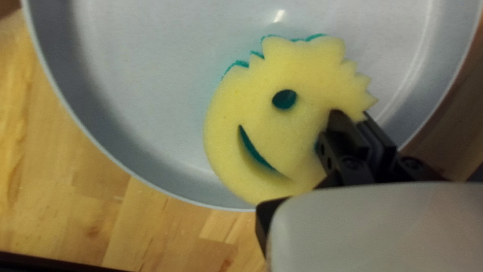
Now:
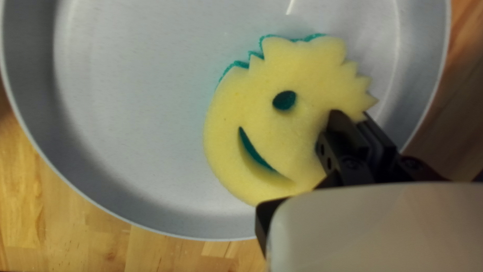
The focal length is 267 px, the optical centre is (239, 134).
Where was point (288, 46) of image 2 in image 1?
moved
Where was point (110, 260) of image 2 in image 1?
[92, 236]
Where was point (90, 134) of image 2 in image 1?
[103, 62]
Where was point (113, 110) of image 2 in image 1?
[137, 35]
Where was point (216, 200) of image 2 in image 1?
hidden
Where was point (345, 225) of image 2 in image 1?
on the gripper
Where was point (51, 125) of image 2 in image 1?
[62, 38]
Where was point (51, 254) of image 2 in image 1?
[19, 223]
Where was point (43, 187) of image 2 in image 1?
[29, 128]
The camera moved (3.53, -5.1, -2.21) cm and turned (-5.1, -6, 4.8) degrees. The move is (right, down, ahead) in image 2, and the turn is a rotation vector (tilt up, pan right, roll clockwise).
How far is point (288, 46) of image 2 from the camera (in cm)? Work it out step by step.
Match in image 1: it moved, so can't triangulate
Depth by eye ≈ 13.1 cm
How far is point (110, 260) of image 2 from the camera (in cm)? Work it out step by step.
Match in image 1: (92, 236)
Lens distortion: small
With the camera's turn undone = (92, 236) rotated by (5.1, 6, -4.8) degrees = (137, 215)
Disparity in y = 215 - 260 = -45 px
Pixels from centre = 215 - 134 = 81 px
Depth = (focal length × move down - pixels from centre × move ahead) / disparity = (267 × (-5.1) - 81 × (-2.21)) / (-45) = (-1361.7 - (-179.01)) / (-45) = -1182.69 / (-45) = 26.3 cm
